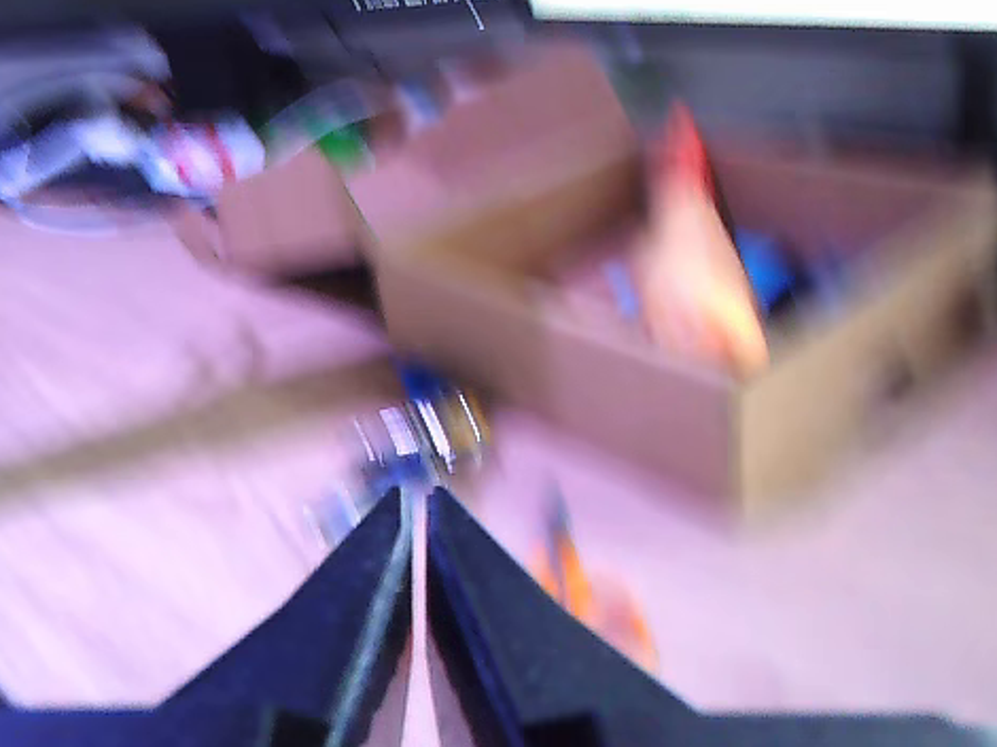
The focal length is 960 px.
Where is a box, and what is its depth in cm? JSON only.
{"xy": [295, 219], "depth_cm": 53.5}
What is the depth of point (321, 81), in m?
1.006
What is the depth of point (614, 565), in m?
0.347
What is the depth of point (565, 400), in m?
0.397
